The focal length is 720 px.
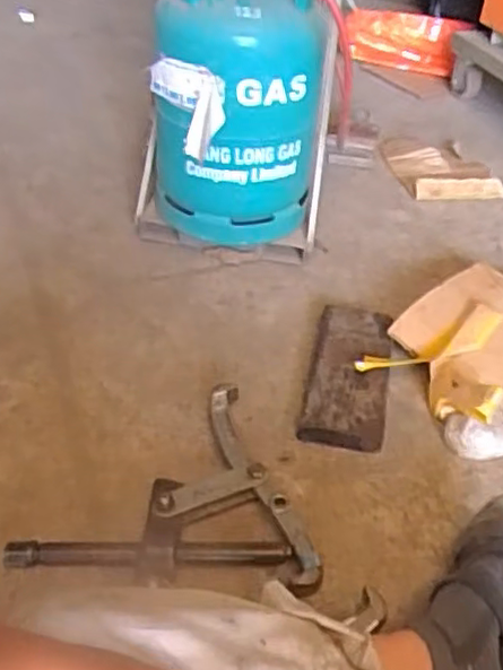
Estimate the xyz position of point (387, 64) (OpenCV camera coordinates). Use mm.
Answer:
(455, -909, 2357)

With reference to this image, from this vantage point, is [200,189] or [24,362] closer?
[24,362]

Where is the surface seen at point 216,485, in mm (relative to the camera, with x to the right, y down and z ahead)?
(-43, 187, 926)

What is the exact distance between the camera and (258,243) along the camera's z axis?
137.6cm

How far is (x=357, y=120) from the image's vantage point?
175.6cm

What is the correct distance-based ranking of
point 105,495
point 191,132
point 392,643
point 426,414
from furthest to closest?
point 191,132, point 426,414, point 105,495, point 392,643

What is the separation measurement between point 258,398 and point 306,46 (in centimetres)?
56.1

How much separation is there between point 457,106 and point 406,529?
1.534 m

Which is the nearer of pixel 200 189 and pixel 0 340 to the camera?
pixel 0 340

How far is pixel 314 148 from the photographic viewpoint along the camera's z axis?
1.258m

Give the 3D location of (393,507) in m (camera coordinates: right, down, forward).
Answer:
(0.190, 0.230, 0.970)

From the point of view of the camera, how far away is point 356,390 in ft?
3.538

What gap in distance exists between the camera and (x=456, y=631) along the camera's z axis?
73.6 centimetres

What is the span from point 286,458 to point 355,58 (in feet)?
5.902

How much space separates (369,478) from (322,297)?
1.344 ft

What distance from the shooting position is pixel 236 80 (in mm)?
1196

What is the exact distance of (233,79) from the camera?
120.7 centimetres

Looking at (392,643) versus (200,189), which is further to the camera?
(200,189)

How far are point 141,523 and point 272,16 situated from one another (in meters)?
0.767

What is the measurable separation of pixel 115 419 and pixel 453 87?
1612 mm

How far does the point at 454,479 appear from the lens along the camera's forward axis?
1009 millimetres

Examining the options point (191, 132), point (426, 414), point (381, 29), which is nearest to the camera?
point (426, 414)

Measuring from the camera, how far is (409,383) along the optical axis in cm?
113.7
